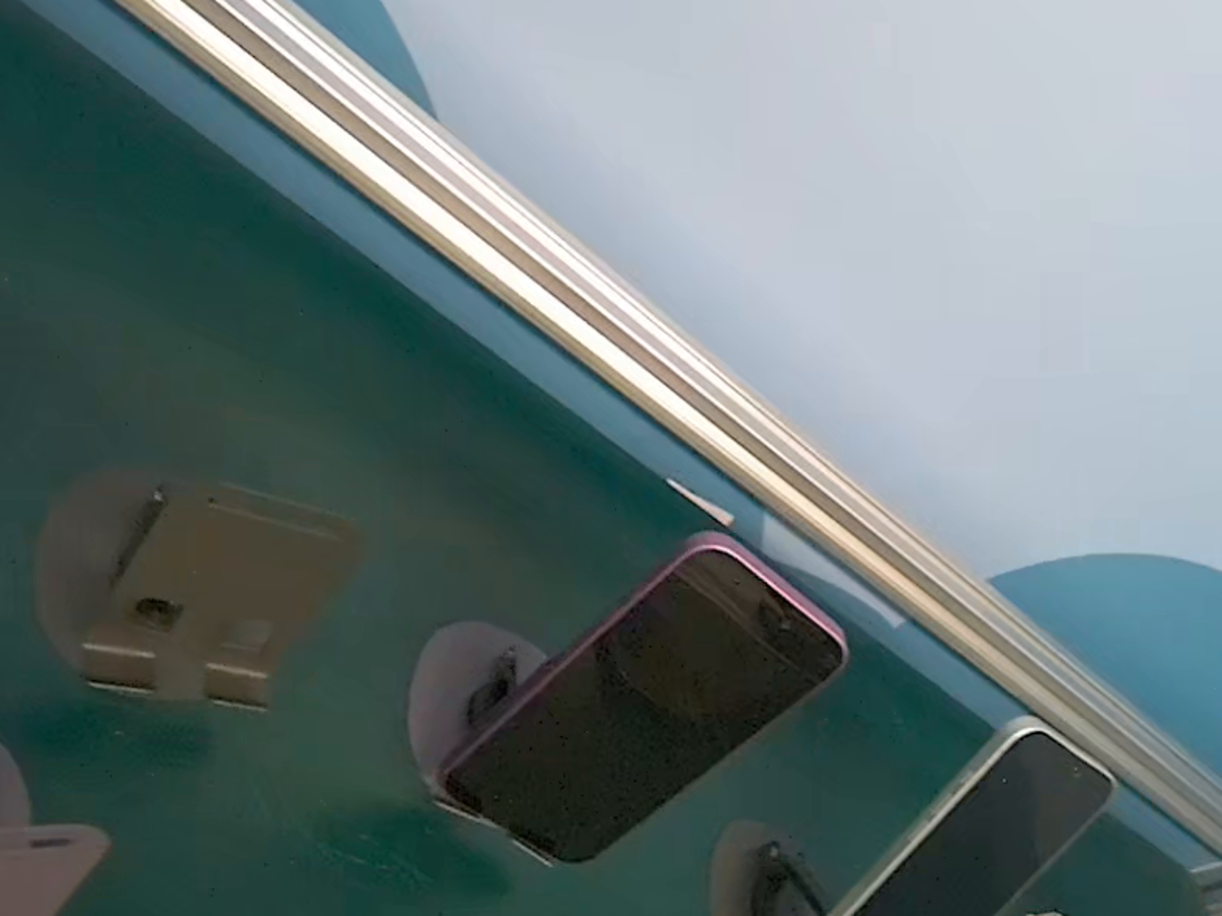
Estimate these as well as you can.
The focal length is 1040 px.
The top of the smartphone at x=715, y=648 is 15 centimeters above the table.
